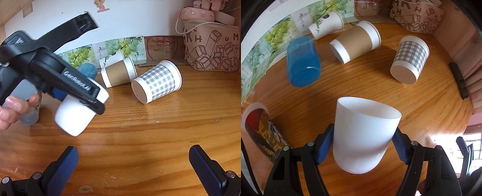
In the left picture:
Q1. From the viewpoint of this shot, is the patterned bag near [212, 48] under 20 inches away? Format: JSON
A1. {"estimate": true}

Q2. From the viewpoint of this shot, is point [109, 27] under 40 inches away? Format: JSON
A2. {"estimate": true}

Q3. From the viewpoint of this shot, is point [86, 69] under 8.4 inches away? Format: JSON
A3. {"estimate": false}

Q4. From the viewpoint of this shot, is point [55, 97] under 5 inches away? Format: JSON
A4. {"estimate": false}

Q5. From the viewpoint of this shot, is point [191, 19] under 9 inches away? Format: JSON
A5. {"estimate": false}

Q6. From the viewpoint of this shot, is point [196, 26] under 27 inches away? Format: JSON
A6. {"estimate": true}

